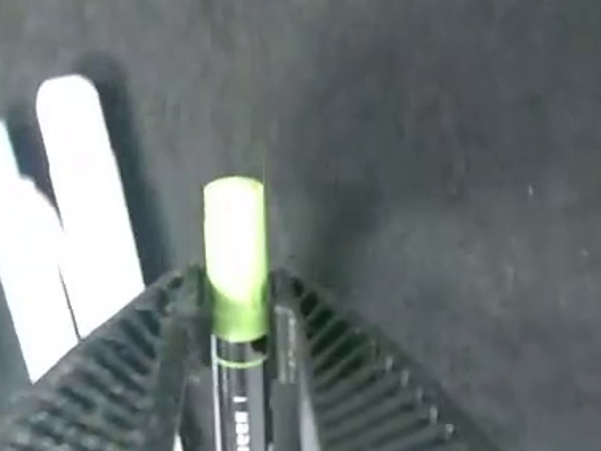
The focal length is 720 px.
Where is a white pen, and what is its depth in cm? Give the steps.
Pixel: (90, 223)
Endpoints: (60, 208), (125, 194)
Span in pixels = sqrt((125 - 60)^2 + (208 - 194)^2) = 66 px
Real span: about 1.3 cm
Distance from the camera = focal length * real span / span in pixels = 720 * 1.3 / 66 = 14.2 cm
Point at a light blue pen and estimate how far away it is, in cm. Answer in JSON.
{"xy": [18, 263], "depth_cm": 14.5}
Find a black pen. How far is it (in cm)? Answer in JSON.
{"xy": [236, 247], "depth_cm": 11.9}
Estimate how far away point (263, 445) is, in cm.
12.8
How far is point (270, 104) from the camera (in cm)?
14.3
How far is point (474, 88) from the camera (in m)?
0.140
